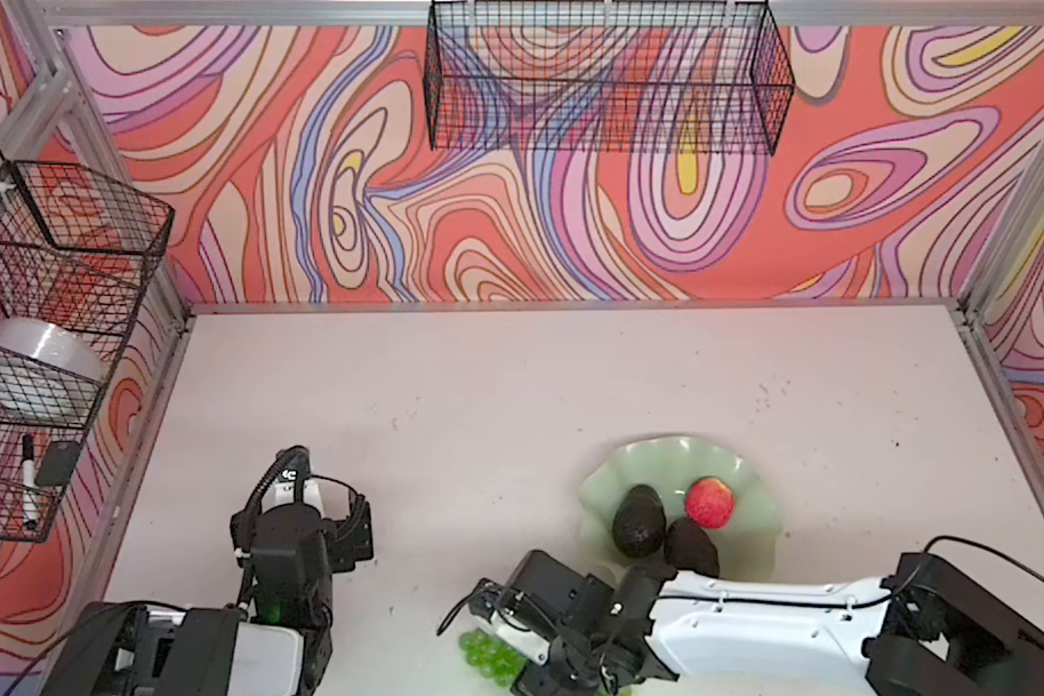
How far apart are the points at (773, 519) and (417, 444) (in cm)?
46.1
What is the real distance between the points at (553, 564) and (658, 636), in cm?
12.7
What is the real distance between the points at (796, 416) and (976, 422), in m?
0.244
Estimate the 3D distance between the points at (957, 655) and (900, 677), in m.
0.088
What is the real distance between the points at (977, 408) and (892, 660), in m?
0.780
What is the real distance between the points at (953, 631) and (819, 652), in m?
0.095
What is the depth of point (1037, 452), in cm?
114.1
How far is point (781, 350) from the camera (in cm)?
120.6
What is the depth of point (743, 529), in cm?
98.7
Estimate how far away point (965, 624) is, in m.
0.526
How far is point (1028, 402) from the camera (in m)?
1.175
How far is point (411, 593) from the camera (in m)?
0.945
